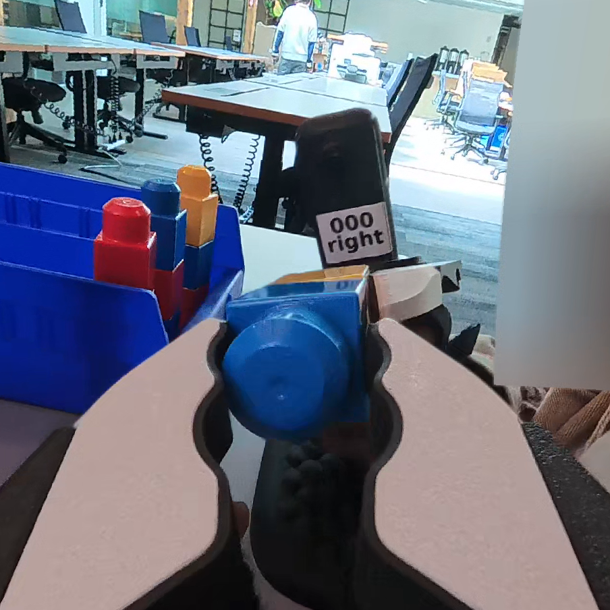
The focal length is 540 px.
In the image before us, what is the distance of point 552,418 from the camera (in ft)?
1.051

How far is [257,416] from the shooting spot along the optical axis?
0.376 feet

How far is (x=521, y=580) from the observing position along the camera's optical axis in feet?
0.212

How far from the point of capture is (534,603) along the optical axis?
2.44 inches

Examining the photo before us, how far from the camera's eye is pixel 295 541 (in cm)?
25.8

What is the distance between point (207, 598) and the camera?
67 millimetres

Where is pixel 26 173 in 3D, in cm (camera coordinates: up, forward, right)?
(11.1, 49.3, -24.6)

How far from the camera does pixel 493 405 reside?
3.78 inches

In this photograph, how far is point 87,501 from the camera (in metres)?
0.076

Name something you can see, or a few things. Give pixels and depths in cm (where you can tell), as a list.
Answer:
- blue block [292,375]: 11.1 cm
- yellow block [331,275]
